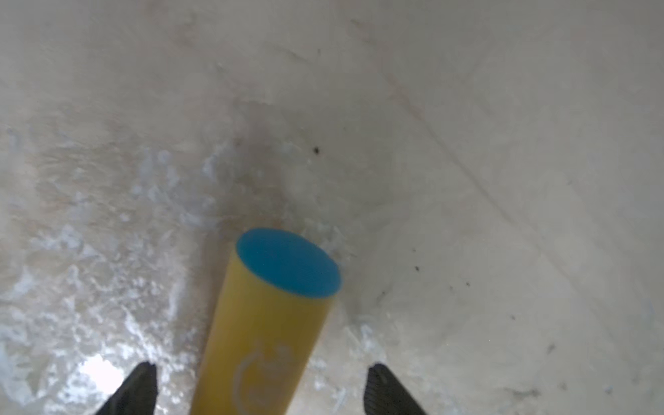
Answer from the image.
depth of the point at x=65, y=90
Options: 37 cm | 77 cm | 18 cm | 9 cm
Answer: 9 cm
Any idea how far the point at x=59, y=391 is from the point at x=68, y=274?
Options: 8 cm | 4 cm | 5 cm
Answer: 4 cm
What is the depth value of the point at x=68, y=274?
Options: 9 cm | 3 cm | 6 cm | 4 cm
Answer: 9 cm
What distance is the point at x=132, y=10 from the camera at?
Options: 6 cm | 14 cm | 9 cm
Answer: 9 cm
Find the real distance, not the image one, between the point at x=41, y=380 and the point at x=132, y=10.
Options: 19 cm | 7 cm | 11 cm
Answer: 11 cm
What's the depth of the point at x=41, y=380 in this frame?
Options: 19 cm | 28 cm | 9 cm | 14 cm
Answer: 9 cm
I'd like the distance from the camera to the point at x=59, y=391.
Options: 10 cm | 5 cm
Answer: 10 cm
